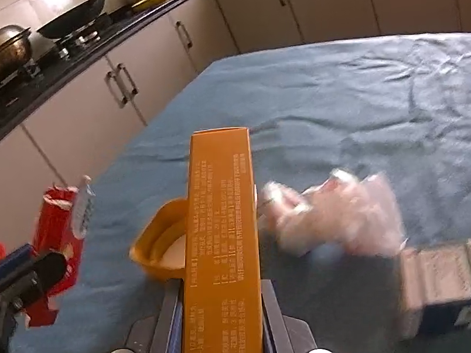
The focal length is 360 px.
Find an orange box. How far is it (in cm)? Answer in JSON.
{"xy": [222, 339], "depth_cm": 9.2}
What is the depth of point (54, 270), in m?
0.173
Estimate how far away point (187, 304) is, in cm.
10.0
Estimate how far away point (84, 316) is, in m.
0.262
